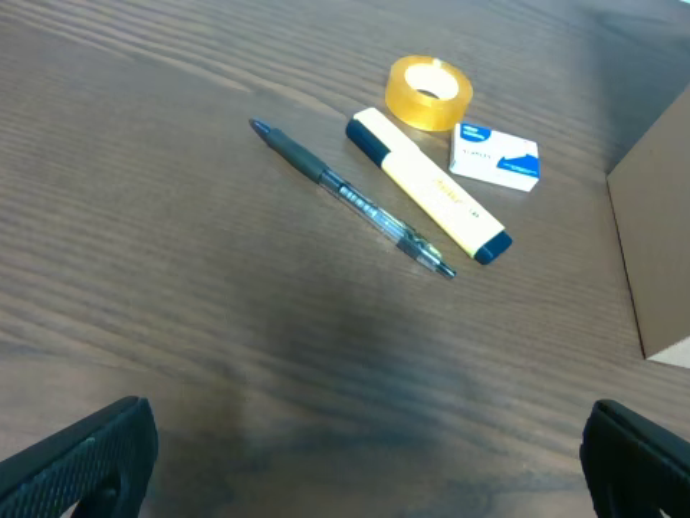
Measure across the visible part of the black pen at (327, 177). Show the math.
Real size ≈ 14.4 cm
Opposite edges: (252, 119), (454, 275)
Size in the image = √((454 - 252)² + (275 - 119)²) = 255 px
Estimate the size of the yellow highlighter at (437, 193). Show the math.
Real size ≈ 11.6 cm
Opposite edges: (356, 113), (500, 254)
Size in the image = √((500 - 356)² + (254 - 113)²) = 202 px
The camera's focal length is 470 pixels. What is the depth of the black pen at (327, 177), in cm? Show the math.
Depth = focal length · real size / size in the image = 470 · 14.4 / 255 = 26.5 cm
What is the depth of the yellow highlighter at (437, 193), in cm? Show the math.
Depth = focal length · real size / size in the image = 470 · 11.6 / 202 = 27.0 cm
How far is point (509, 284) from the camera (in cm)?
24.9
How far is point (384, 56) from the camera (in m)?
0.338
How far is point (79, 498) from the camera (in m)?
0.074
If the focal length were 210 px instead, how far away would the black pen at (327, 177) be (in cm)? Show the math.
Depth = focal length · real size / size in the image = 210 · 14.4 / 255 = 11.9 cm
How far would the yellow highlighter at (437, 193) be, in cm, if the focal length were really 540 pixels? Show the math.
Depth = focal length · real size / size in the image = 540 · 11.6 / 202 = 31.0 cm
